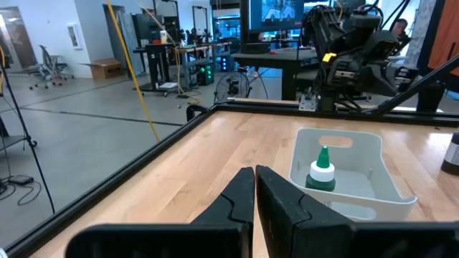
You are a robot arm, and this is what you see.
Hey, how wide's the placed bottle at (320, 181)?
about 28 mm
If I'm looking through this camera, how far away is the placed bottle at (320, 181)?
about 279 mm
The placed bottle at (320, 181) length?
about 53 mm
